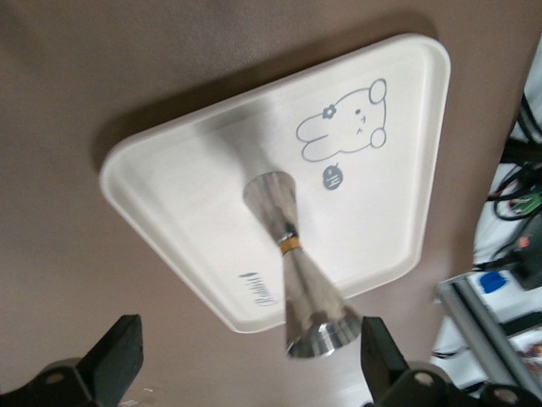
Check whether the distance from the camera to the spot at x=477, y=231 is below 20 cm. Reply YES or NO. NO.
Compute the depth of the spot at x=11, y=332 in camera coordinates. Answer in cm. 32.3 cm.
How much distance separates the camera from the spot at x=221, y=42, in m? 0.180 m.
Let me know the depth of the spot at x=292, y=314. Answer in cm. 20.3 cm.
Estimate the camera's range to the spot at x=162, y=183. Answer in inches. 9.3 in.
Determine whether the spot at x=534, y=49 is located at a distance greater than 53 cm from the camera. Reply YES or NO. NO.
